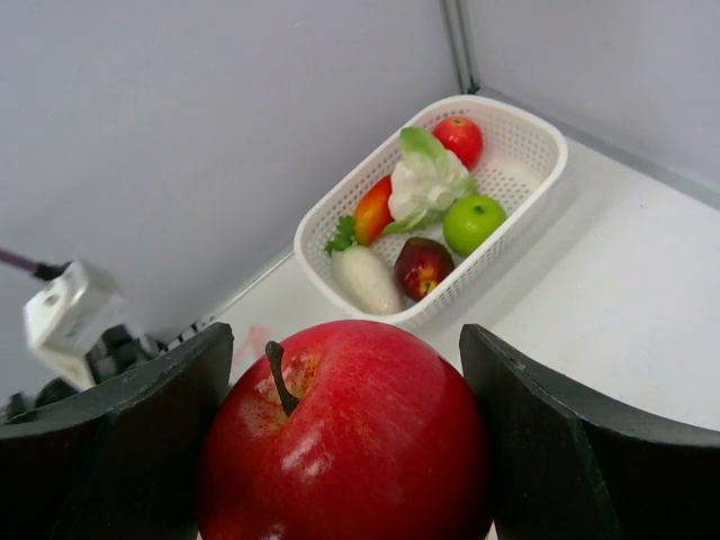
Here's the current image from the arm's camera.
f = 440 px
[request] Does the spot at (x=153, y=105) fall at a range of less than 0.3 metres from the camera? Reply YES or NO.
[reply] NO
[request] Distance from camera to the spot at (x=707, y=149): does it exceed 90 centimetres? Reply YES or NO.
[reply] NO
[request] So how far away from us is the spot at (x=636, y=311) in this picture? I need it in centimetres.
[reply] 49.2
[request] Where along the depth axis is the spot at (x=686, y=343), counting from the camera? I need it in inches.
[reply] 18.0
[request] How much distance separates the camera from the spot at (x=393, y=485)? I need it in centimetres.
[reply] 8.6
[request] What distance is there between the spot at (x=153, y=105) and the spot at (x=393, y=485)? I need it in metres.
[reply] 0.581
